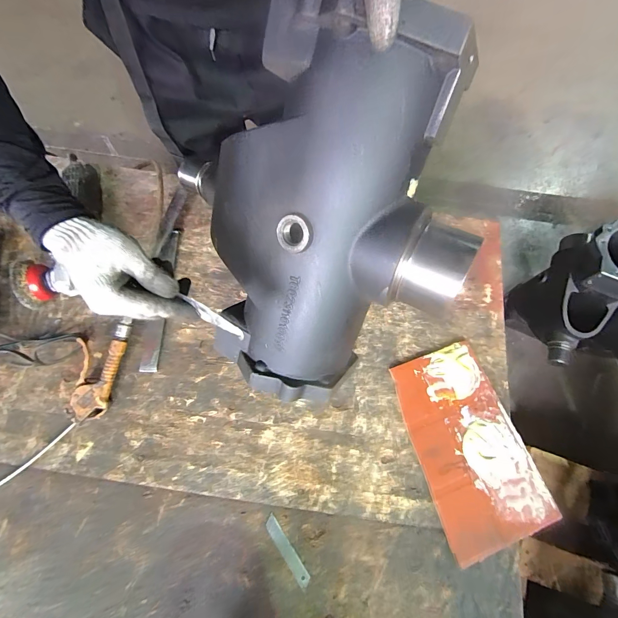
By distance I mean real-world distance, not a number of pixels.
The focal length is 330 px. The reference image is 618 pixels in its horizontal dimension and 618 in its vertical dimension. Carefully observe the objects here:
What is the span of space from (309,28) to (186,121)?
0.313 m

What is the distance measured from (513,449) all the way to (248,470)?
1.379ft

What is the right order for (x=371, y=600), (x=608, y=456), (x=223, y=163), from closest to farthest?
(x=223, y=163) → (x=371, y=600) → (x=608, y=456)

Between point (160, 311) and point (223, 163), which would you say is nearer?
point (160, 311)

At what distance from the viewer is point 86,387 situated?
0.517 m

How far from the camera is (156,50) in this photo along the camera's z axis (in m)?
0.449

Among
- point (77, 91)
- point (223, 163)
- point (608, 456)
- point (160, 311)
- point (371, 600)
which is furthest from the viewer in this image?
point (77, 91)

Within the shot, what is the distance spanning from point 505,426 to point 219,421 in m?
0.467

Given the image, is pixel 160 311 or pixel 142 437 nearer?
pixel 160 311

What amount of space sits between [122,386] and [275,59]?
515mm

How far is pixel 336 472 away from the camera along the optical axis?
51.3cm

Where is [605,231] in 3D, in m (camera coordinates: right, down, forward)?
(0.727, -0.190, 0.807)

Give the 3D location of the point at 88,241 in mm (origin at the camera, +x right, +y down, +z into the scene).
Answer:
(-209, -64, 312)

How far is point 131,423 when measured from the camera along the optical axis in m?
0.526

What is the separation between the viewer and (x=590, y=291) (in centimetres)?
81.7

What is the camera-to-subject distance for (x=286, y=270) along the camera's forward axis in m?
0.370

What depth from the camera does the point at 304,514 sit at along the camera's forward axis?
49.1 centimetres

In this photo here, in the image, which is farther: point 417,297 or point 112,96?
point 112,96

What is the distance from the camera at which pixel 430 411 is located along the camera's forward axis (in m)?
0.541

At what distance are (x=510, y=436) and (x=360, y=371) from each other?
10.14 inches

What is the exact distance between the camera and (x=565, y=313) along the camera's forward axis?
2.830ft

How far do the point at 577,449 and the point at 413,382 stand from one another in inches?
31.62

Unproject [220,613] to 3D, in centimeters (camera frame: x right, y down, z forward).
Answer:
(-12.1, 41.7, 45.0)
